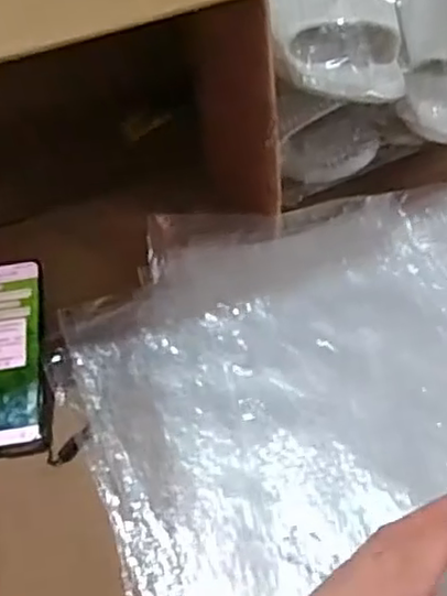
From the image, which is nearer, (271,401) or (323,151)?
(271,401)

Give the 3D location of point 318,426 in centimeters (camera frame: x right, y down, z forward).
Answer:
(7.0, 9.5, 51.5)

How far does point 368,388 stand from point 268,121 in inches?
8.24

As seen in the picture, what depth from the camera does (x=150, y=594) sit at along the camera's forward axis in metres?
0.45

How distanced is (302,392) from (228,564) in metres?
0.14

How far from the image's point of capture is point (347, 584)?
0.31 metres

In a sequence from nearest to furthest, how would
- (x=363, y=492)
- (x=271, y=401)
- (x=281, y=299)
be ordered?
1. (x=363, y=492)
2. (x=271, y=401)
3. (x=281, y=299)

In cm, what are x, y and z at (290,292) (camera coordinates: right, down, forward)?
(5.6, -0.4, 59.3)

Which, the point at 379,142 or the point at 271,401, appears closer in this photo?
the point at 271,401

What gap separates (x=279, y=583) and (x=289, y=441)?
0.332 ft

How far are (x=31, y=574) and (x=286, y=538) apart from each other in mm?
178

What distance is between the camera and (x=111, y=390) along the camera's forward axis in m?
0.54

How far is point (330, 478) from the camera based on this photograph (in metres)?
0.49

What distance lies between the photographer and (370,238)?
0.61 m

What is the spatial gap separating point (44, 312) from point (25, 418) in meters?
0.09

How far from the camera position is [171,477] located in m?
0.50

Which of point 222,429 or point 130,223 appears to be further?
point 130,223

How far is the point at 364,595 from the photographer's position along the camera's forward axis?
0.31 m

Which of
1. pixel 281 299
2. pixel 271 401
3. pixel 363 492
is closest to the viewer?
pixel 363 492

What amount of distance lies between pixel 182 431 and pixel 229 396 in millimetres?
44

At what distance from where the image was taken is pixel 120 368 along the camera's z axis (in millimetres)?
556

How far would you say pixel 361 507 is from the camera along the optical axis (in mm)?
469

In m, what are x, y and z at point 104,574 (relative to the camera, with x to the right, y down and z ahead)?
(-0.082, 0.193, 0.497)
